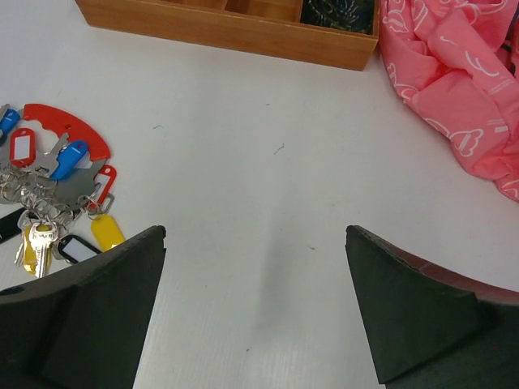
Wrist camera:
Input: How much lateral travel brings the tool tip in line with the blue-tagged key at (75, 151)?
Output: left 18.3 centimetres
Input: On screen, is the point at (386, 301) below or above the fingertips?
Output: below
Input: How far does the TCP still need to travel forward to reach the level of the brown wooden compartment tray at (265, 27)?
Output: 28.0 centimetres
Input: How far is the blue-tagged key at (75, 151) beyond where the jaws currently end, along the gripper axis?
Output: 15.3 centimetres
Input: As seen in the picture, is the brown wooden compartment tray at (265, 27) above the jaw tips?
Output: yes
